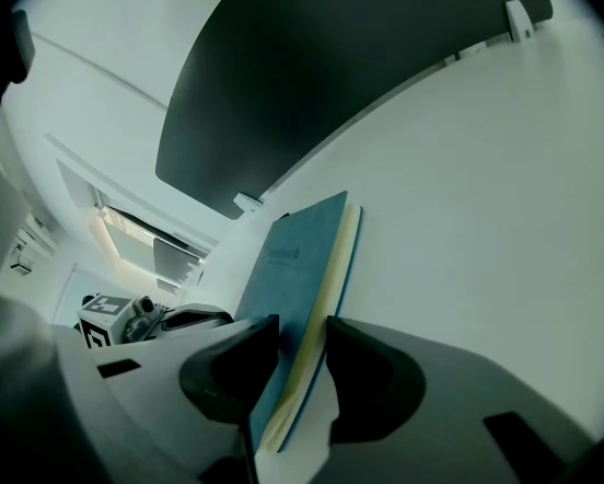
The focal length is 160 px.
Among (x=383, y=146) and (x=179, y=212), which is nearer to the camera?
(x=383, y=146)

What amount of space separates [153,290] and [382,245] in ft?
9.44

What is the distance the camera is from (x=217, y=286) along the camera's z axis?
37.8 centimetres

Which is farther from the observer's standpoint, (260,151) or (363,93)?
(260,151)

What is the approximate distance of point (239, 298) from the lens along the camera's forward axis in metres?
0.26

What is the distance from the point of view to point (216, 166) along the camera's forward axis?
0.29 metres

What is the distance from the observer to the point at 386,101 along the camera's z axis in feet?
0.59

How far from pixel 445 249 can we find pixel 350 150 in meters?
0.18

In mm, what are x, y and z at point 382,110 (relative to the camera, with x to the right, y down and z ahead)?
(117, -189, 185)

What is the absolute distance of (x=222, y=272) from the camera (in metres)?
0.39

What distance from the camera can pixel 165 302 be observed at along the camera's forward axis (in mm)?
1863

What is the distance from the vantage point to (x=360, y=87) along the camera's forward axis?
166 millimetres

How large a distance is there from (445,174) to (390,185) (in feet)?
0.16

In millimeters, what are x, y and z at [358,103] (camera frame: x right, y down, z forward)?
(81, -197, 186)

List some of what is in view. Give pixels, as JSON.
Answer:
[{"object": "cream page block", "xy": [318, 309]}]

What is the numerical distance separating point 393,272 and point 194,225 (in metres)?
0.78

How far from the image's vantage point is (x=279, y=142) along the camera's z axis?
24.8 centimetres

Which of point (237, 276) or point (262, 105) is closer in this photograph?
point (262, 105)
